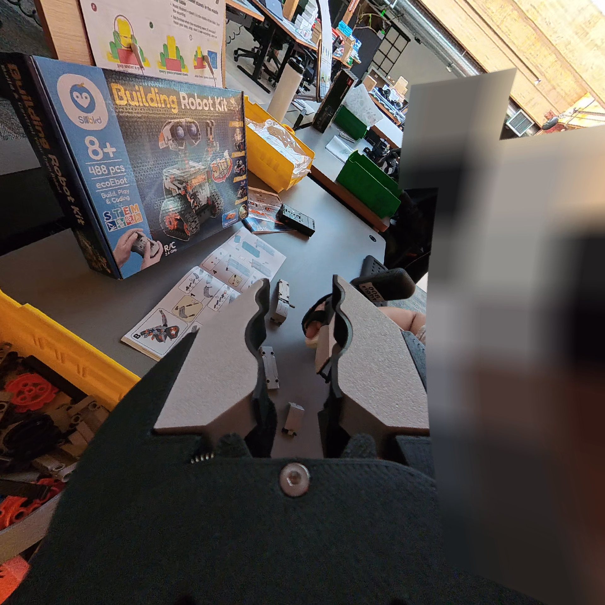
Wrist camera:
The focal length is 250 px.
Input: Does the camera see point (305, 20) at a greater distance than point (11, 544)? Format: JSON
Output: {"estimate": true}
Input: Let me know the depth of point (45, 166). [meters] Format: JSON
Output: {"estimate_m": 0.27}
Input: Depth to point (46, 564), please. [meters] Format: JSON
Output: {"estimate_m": 0.04}
